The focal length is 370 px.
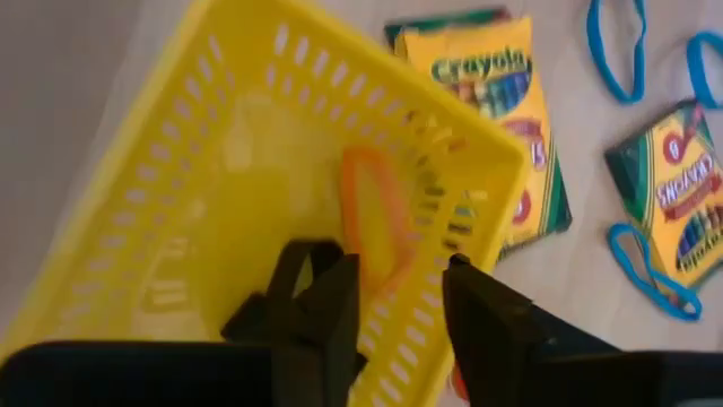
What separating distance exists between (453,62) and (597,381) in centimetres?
14.5

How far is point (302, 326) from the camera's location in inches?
2.52

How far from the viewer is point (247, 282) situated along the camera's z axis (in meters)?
0.15

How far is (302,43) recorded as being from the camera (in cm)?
11.1

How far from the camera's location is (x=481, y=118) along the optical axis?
118 millimetres

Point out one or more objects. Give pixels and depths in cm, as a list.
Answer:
- small black clip (296, 271): 13.8 cm

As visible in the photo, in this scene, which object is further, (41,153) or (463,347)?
(41,153)

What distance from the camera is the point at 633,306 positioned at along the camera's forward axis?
21.9 centimetres

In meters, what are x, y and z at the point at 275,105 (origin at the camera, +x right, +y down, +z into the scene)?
(-0.037, -0.041, 0.149)

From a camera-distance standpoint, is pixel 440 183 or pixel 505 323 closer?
pixel 505 323

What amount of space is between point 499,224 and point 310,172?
0.08 m

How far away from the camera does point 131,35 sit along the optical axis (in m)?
0.14

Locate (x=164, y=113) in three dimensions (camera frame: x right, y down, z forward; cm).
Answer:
(-5.3, -2.5, 9.7)

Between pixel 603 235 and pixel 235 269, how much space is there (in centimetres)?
20.1

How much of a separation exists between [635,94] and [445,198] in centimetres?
15.2

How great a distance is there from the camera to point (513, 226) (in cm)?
17.0

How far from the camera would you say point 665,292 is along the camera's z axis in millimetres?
218

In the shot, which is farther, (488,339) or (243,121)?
(243,121)
